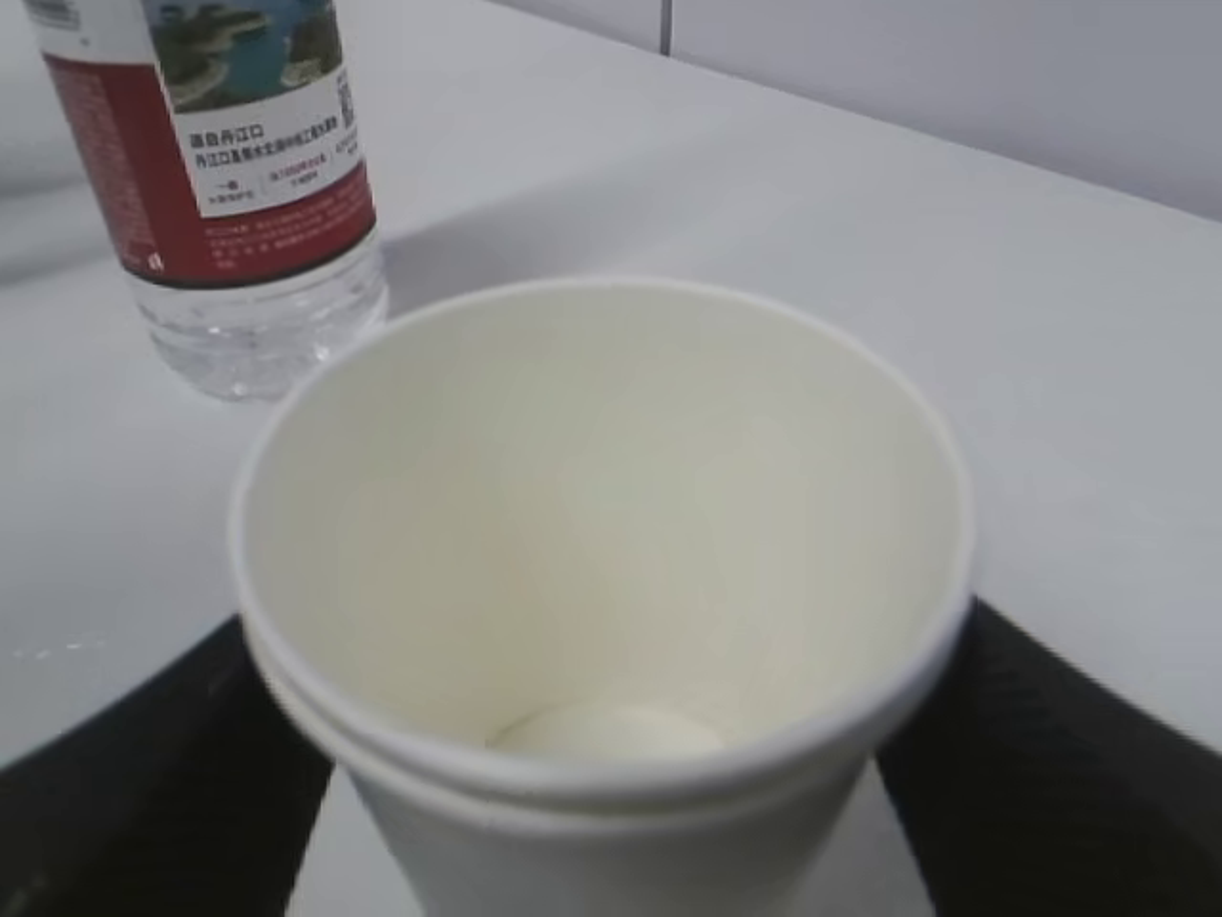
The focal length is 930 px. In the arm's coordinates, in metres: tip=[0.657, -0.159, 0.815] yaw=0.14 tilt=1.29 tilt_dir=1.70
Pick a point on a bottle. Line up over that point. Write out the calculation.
Bottle: at (210, 113)
Where the gripper would land: (597, 768)
Offset right in the image: about -0.082 m
Offset up in the image: about 0.122 m
Image right, in the arm's axes = (cos(yaw), sin(yaw)) = (cos(0.14), sin(0.14)) = (0.990, 0.140)
Image up, in the arm's axes = (-sin(yaw), cos(yaw)) = (-0.140, 0.990)
Move = offset right * image right + offset up * image up = -0.082 * (0.990, 0.140) + 0.122 * (-0.140, 0.990) = (-0.098, 0.109) m
New position = tip + move = (0.657, -0.159) + (-0.098, 0.109) = (0.559, -0.050) m
Length of the move = sqrt((-0.098)^2 + 0.109^2) = 0.147 m
Lined up before the move (within 0.02 m)? 0.147 >= 0.02, so no
